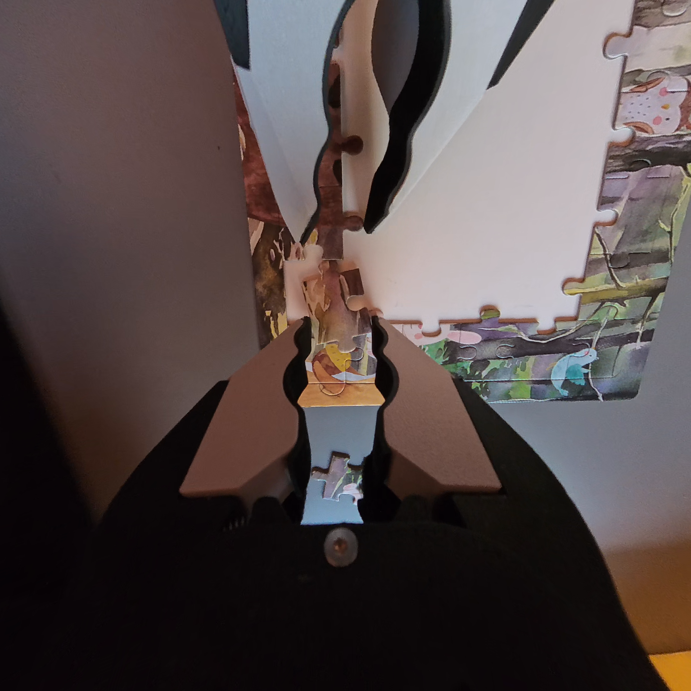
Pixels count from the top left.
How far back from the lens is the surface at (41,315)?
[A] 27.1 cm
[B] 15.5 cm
B
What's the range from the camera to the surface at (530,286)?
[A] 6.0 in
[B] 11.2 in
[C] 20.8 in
A
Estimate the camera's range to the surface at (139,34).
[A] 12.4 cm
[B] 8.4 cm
A
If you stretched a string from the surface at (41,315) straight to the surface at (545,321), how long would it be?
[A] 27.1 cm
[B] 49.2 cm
A
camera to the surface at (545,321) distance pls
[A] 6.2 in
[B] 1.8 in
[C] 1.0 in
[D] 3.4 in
A
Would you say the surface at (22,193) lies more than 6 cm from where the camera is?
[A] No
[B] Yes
B
